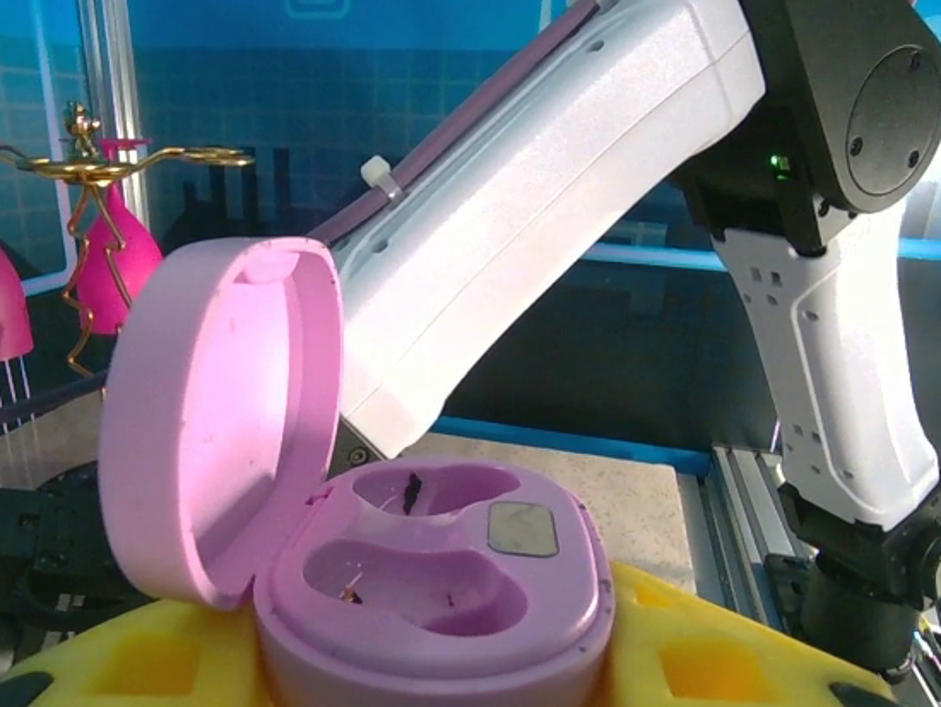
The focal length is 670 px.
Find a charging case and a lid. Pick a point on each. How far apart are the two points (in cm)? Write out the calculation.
Charging case: pixel (428, 594), depth ≈ 7.7 cm
Lid: pixel (226, 365), depth ≈ 8.1 cm
Offset across the image ≈ 3.6 cm
Depth offset = 8.1 - 7.7 = 0.4 cm
Straight-line distance = √(offset across the image² + depth offset²) = √(3.6² + 0.4²) = 3.6 cm
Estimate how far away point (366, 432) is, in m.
0.195
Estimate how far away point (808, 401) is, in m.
0.331
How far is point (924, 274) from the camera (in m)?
0.634
